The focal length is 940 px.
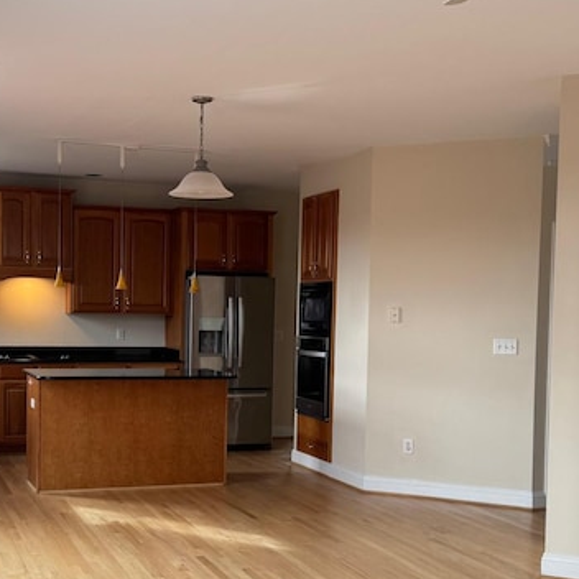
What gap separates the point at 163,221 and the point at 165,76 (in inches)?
164

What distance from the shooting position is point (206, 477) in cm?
691

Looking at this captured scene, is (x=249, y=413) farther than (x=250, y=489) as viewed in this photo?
Yes

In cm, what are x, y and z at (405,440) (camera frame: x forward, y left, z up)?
(684, -83, -109)

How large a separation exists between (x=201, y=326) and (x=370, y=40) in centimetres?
469

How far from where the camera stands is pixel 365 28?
4.08 metres

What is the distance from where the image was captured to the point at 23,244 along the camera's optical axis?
27.4 ft

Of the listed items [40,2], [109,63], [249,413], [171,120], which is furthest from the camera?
[249,413]

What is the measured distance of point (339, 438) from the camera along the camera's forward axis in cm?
728

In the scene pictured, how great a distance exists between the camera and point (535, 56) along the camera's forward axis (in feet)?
14.9

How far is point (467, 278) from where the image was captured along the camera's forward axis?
263 inches

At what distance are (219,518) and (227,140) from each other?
268 cm

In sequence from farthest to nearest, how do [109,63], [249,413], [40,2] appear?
[249,413] → [109,63] → [40,2]

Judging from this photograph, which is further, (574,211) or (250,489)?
(250,489)

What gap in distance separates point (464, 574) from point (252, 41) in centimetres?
280

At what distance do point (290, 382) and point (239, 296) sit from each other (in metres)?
1.43

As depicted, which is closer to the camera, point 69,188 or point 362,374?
point 362,374

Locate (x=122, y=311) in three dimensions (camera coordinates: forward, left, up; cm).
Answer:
(886, 159, -21)

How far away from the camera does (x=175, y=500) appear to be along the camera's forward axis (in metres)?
6.32

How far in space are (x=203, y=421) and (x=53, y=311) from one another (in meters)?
2.68

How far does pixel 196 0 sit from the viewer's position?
3.70 metres

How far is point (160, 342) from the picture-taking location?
30.6 feet

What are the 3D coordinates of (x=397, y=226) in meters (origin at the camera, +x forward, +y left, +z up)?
(6.88, -0.76, 0.45)
